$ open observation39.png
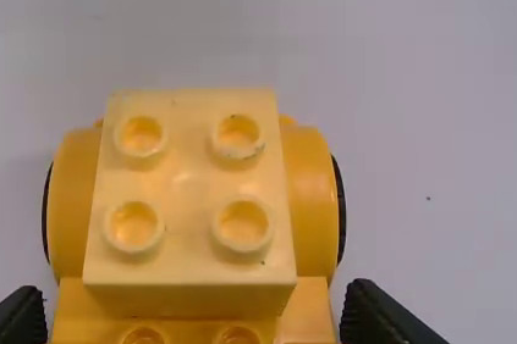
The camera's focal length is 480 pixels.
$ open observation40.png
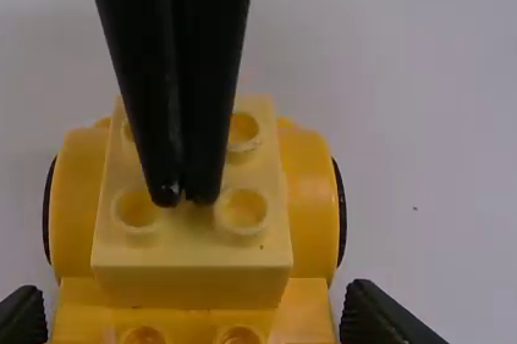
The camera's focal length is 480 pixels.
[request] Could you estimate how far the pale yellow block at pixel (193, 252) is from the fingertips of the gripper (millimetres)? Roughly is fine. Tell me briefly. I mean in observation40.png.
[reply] Looks like 29 mm.
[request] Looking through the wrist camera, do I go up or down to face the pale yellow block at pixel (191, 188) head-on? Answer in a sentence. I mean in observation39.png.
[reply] Head up to aim at the pale yellow block at pixel (191, 188).
